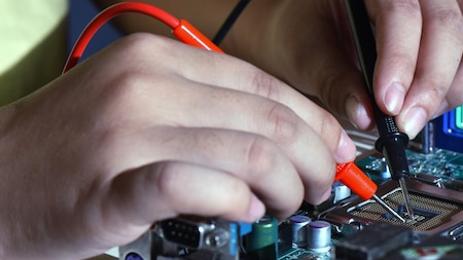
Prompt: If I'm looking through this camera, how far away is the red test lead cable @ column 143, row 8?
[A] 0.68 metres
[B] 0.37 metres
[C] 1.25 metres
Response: [A] 0.68 metres

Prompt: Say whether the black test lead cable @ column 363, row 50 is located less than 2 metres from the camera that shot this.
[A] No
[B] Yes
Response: [B] Yes

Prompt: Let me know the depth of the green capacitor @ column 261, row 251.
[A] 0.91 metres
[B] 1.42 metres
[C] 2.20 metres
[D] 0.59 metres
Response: [D] 0.59 metres

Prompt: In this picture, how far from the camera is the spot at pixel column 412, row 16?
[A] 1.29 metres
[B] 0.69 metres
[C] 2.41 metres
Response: [B] 0.69 metres

